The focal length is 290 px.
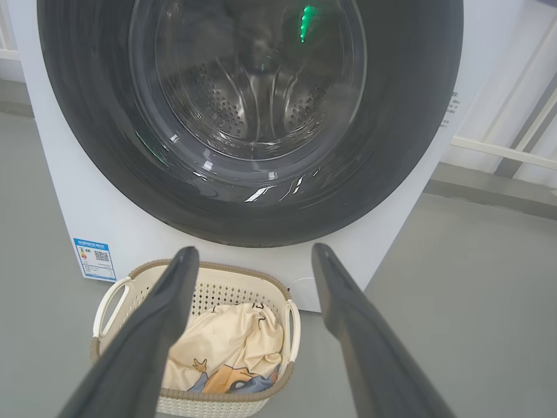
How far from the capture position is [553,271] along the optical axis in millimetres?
932

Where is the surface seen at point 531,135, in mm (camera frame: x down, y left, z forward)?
(-305, -1050, 1203)

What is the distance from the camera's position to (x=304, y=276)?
0.56 metres

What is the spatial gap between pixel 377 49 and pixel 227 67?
0.624ft

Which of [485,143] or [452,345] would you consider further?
[485,143]

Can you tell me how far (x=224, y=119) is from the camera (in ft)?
1.40

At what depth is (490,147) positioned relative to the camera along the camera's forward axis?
130.0 cm

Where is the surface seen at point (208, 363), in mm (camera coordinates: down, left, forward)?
(235, 107, 434)

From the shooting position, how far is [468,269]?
2.846ft

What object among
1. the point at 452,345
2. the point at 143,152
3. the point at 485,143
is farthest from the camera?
the point at 485,143

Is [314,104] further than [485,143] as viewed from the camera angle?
No

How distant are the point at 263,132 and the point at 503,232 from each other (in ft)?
3.57

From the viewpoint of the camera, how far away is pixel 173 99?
0.40 meters

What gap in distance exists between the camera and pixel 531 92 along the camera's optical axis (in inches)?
45.58

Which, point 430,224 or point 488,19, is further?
point 430,224

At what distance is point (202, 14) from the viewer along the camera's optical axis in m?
0.33

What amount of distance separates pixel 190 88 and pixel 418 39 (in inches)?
11.26

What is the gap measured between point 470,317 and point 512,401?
0.629 feet

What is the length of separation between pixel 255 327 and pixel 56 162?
39.6 cm

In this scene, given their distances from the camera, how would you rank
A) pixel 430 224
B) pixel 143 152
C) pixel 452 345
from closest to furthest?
pixel 143 152
pixel 452 345
pixel 430 224

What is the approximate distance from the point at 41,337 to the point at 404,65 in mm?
702

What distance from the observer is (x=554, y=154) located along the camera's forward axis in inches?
48.70

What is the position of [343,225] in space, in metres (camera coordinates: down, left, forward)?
(0.024, -0.093, 0.420)
